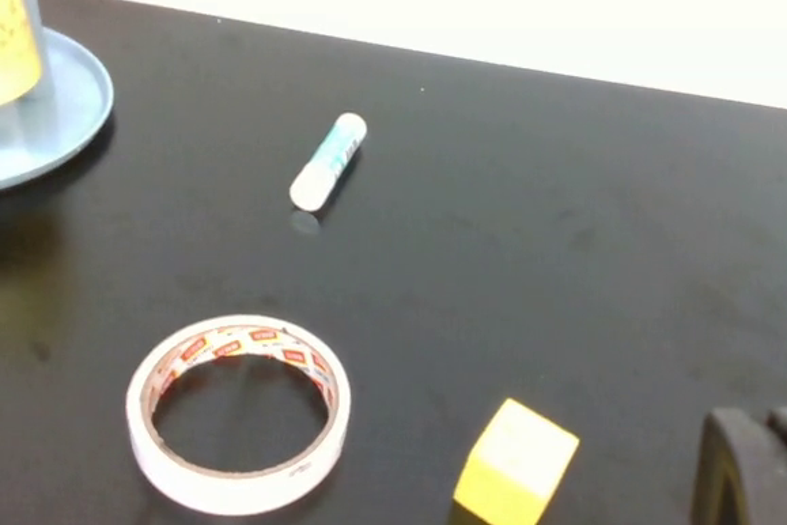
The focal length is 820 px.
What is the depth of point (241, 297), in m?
0.436
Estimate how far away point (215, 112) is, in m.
0.552
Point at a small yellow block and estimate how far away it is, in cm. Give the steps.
Location: (517, 468)
Opposite edges: (484, 520), (545, 418)
Apparent size = √((545 - 484)² + (520 - 418)²) = 119 px
Physical size ≈ 5.1 cm
Depth = focal length × physical size / apparent size = 820 × 5.1 / 119 = 35.1 cm
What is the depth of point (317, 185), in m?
0.488
